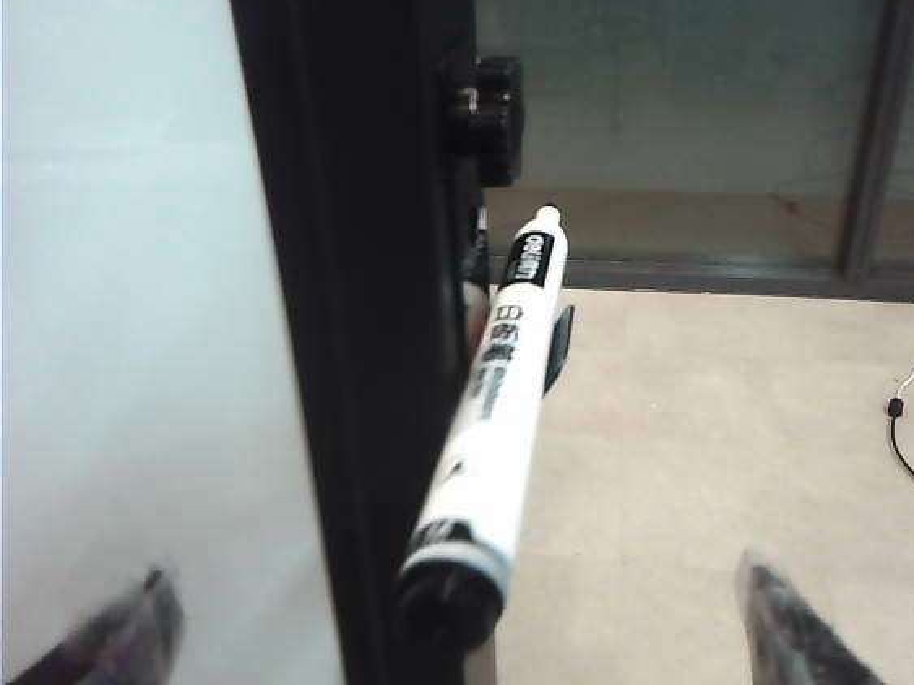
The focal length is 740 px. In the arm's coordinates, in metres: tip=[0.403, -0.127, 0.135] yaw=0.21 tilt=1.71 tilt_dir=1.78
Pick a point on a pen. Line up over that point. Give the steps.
Pen: pixel (495, 409)
Going straight down, the gripper lands at: (459, 580)
Offset right in the image: about 0.003 m
Offset up in the image: about 0.035 m
Image right, in the arm's axes = (cos(yaw), sin(yaw)) = (cos(0.21), sin(0.21)) = (0.978, 0.208)
Image up, in the arm's axes = (-sin(yaw), cos(yaw)) = (-0.208, 0.978)
Move = offset right * image right + offset up * image up = 0.003 * (0.978, 0.208) + 0.035 * (-0.208, 0.978) = (-0.004, 0.035) m
New position = tip + move = (0.403, -0.127) + (-0.004, 0.035) = (0.399, -0.092) m
Length of the move = sqrt((-0.004)^2 + 0.035^2) = 0.035 m
Already lined up (within 0.02 m)? 0.035 >= 0.02, so no
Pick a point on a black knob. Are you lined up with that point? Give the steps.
Black knob: pixel (486, 109)
Going straight down, the gripper lands at: (459, 580)
Offset right in the image: about 0.001 m
Offset up in the image: about 0.050 m
Image right, in the arm's axes = (cos(yaw), sin(yaw)) = (cos(0.21), sin(0.21)) = (0.978, 0.208)
Image up, in the arm's axes = (-sin(yaw), cos(yaw)) = (-0.208, 0.978)
Move = offset right * image right + offset up * image up = 0.001 * (0.978, 0.208) + 0.050 * (-0.208, 0.978) = (-0.009, 0.049) m
New position = tip + move = (0.403, -0.127) + (-0.009, 0.049) = (0.394, -0.078) m
Length of the move = sqrt((-0.009)^2 + 0.049^2) = 0.050 m
Lined up (within 0.02 m)? 0.050 >= 0.02, so no
